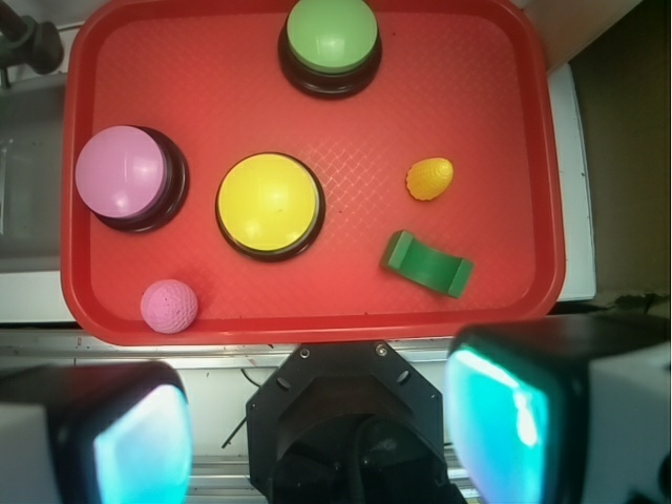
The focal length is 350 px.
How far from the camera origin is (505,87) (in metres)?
0.30

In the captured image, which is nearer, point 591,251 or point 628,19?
point 628,19

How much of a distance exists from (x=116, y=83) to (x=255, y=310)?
237 millimetres

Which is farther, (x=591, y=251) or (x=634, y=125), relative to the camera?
(x=591, y=251)

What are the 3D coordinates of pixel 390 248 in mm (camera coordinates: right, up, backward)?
(56, 7, -273)

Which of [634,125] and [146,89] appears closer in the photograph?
[634,125]

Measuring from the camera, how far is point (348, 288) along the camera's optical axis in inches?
11.30

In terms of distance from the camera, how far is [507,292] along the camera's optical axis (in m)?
0.29

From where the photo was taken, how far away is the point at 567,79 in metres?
0.30

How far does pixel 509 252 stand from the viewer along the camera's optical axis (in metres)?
0.29

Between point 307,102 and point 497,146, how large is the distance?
170 mm

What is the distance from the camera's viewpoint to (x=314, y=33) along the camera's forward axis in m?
0.27

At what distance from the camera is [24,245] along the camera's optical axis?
0.29 metres

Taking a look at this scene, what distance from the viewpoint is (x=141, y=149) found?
262mm

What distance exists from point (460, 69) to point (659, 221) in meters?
0.20

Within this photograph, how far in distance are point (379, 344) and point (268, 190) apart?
146 millimetres

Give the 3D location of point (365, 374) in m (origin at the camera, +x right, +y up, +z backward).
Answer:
(0.036, -0.090, -0.265)

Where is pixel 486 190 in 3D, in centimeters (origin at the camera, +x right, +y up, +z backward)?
(14.4, 5.7, -29.4)

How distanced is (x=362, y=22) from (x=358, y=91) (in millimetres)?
53

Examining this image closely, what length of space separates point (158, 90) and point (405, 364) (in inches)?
12.28

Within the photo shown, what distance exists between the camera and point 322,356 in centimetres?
26.8
